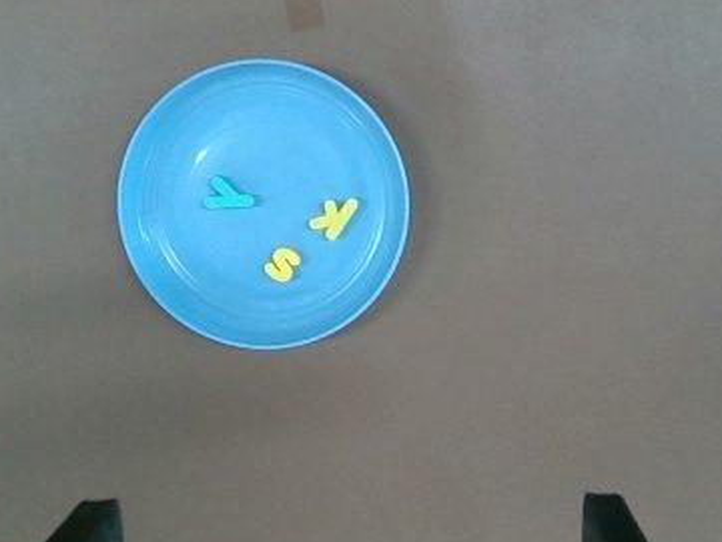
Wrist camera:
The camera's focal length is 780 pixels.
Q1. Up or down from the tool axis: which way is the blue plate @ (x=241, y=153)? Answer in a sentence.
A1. In the gripper's frame, pointing straight at the blue plate @ (x=241, y=153) requires the gripper to move up.

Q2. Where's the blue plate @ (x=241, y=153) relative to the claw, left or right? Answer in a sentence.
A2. To line up with the blue plate @ (x=241, y=153), the gripper must shift left.

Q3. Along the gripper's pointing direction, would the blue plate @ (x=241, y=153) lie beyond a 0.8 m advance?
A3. nope

